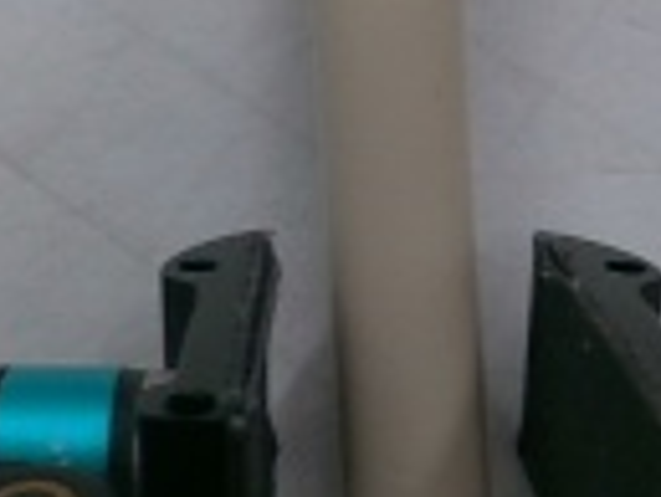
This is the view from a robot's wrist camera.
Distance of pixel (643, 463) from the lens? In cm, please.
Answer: 7.4 cm
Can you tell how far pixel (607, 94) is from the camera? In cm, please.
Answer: 12.0 cm
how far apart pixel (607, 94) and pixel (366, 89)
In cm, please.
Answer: 3.2 cm
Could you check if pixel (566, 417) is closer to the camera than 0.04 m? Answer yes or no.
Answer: No
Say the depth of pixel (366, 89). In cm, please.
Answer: 10.3 cm
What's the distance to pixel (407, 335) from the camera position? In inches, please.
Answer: 3.6 in
